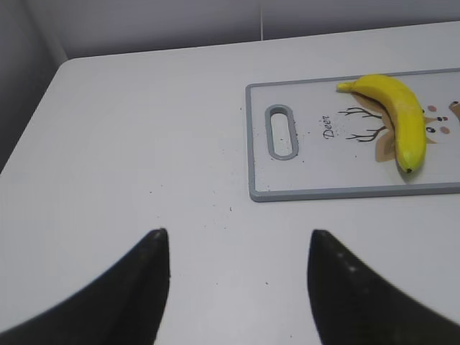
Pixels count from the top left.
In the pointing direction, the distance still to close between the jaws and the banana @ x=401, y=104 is 14.1 in.
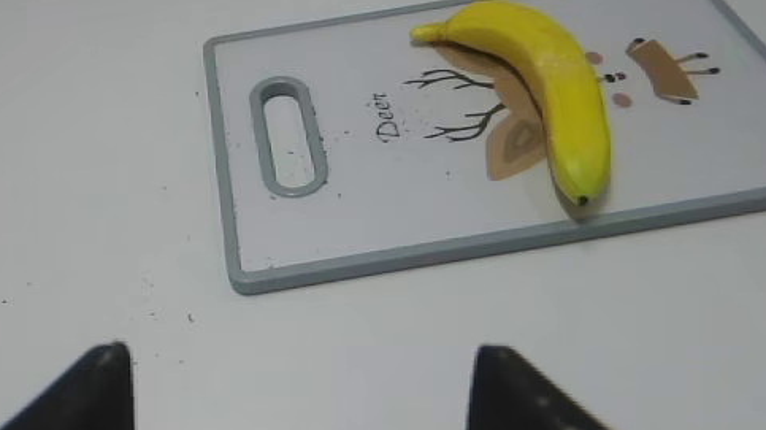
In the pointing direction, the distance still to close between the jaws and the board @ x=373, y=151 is 14.3 in.
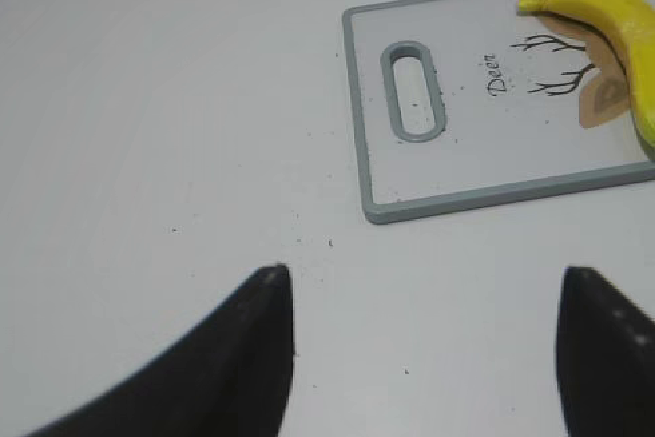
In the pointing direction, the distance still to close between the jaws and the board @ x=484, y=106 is 14.2 in.
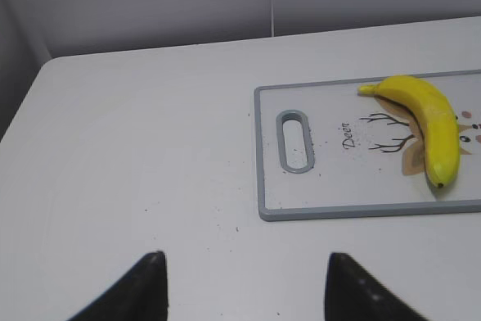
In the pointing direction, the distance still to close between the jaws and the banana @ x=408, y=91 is 15.6 in.
